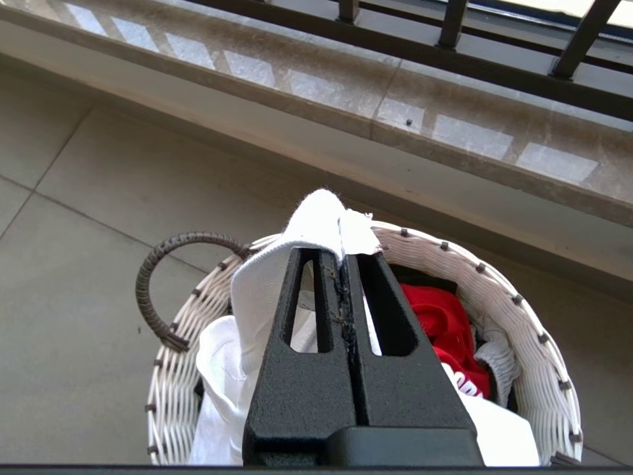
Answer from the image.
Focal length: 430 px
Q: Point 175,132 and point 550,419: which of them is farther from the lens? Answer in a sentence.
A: Of point 175,132 and point 550,419, the camera is farther from point 175,132.
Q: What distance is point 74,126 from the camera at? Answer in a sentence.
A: The estimated depth of point 74,126 from the camera is 90.7 cm.
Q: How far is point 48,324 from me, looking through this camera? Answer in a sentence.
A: The camera sees point 48,324 at a depth of 76.0 cm.
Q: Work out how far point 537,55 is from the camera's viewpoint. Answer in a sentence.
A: The camera is separated from point 537,55 by 46.7 cm.
